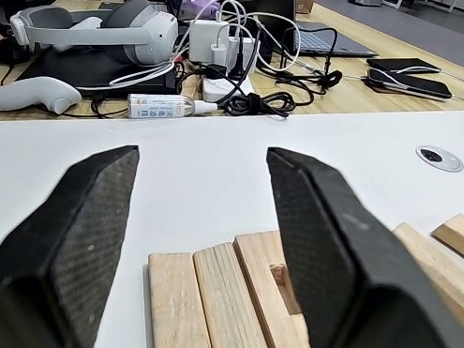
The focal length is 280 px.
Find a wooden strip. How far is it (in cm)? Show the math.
Location: (181, 338)
Opposite edges: (152, 311), (201, 307)
Apparent size = √((201 − 152)² + (311 − 307)²) = 49 px
Actual size ≈ 3.4 cm
Distance = focal length × actual size / apparent size = 280 × 3.4 / 49 = 19.4 cm
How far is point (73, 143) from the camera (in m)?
0.371
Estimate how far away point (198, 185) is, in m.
0.328
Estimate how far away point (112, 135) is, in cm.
39.0
